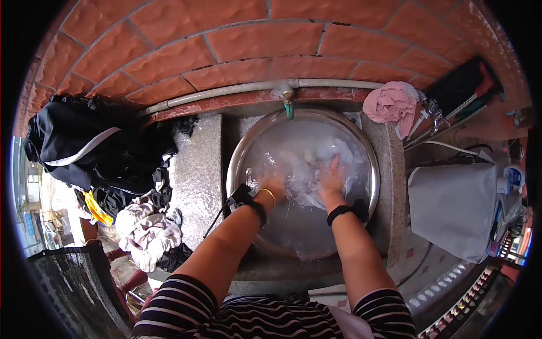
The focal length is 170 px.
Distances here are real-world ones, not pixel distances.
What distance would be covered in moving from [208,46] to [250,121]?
1.203 feet

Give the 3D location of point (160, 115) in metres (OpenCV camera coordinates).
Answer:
(-0.344, -0.155, 0.417)

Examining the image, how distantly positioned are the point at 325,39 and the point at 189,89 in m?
0.347

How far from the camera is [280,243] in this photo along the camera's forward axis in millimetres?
504

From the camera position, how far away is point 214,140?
0.503 metres

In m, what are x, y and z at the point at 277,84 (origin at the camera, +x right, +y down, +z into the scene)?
(0.003, -0.207, 0.397)

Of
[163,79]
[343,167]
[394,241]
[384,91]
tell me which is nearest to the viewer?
[163,79]

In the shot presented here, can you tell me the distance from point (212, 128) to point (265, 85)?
219 millimetres

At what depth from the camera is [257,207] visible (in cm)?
42.0

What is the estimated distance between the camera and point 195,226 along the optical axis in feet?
1.523

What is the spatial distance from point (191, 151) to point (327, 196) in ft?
1.477

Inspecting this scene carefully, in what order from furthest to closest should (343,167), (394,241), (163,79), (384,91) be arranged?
(343,167) → (394,241) → (384,91) → (163,79)

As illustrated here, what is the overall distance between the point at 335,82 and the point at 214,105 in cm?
32.9

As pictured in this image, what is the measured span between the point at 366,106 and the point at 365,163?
0.193 m

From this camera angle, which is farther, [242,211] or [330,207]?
[330,207]

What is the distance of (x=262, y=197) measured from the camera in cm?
44.5

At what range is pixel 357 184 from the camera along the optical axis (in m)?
0.543

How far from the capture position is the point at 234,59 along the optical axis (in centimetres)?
29.5

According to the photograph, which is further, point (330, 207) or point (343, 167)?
point (343, 167)

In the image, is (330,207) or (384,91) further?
(330,207)

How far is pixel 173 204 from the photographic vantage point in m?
0.474

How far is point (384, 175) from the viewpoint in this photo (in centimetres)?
47.4

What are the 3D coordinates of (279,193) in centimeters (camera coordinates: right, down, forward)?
(1.2, 7.7, 52.1)
